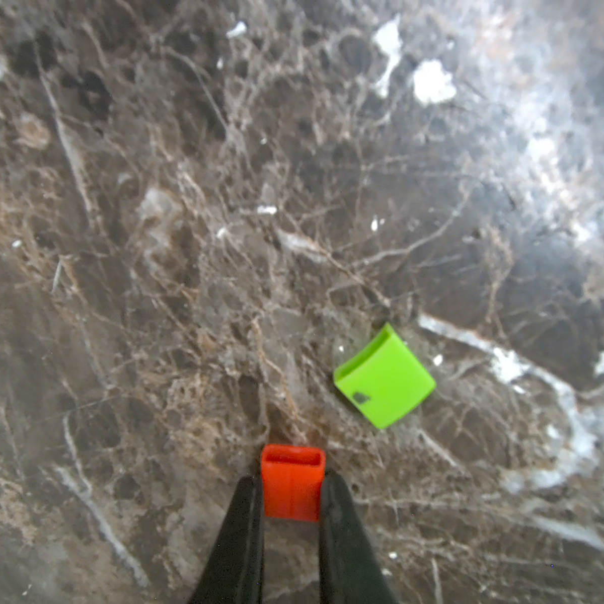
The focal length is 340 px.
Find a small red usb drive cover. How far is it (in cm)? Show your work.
Pixel: (293, 488)
Opposite edges: (263, 480), (321, 485)
Size in the image = sqrt((321 - 263)^2 + (485 - 480)^2) = 58 px
Actual size ≈ 1.6 cm
Distance = focal length * actual size / size in the image = 340 * 1.6 / 58 = 9.4 cm
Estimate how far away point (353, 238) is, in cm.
8.2
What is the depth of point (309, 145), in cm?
7.9
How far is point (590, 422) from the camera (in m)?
0.085
